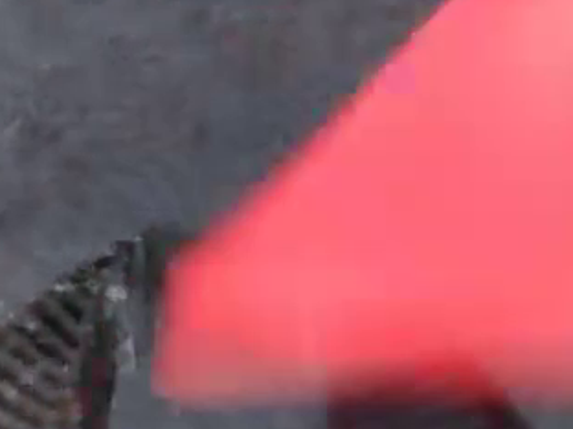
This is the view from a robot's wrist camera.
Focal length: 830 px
[request] What's the depth of the red triangle at <505, 171> in this frame?
[reply] Approximately 11.0 cm
[request] For point <511, 21> and point <190, 323>, whose distance to the camera is larger?
[reply] Point <190, 323>
[request] What is the Euclidean distance between point <291, 363> and the red triangle at <505, 171>?
[reply] Approximately 4.4 cm
[request] Calculate the distance from point <43, 345> to point <270, 79>.
[reply] Approximately 4.4 cm
[request] is point <291, 363> more distant from the lens than point <270, 79>
True or false?
[reply] True
[request] Tell me the distance from the camera to point <43, 345>.
[reply] Approximately 10.2 cm
[request] Find the depth of point <553, 68>.
[reply] Approximately 10.3 cm
